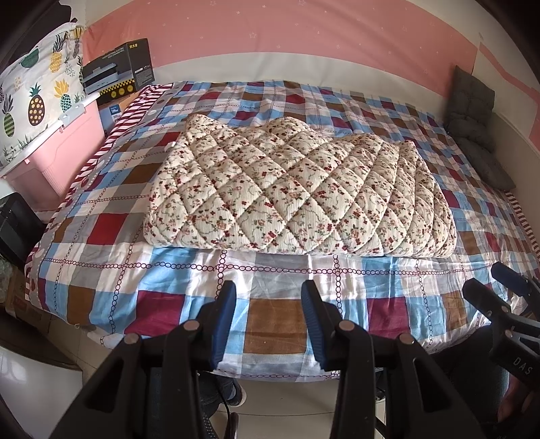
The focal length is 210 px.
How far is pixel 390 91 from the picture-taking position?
2.321ft

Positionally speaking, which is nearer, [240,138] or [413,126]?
[240,138]

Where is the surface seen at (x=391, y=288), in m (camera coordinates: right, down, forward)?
(0.182, 0.084, 0.256)

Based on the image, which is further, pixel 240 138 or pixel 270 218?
pixel 240 138

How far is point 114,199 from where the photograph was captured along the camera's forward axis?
1.083ft

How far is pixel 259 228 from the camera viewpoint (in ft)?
0.768

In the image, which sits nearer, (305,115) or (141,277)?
(141,277)

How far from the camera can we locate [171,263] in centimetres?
26.2

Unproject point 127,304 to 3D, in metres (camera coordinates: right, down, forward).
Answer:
(-0.186, 0.097, 0.218)

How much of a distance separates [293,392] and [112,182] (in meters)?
0.744

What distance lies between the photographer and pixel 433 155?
55.5 cm

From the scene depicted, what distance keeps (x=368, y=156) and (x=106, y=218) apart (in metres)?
0.489

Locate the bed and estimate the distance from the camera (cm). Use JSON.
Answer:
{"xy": [102, 236], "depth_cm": 27.6}

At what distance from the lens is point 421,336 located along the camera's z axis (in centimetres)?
20.8

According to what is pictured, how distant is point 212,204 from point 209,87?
747mm

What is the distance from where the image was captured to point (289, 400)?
18.33 inches

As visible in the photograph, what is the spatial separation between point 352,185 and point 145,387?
283 millimetres

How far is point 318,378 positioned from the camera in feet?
0.689
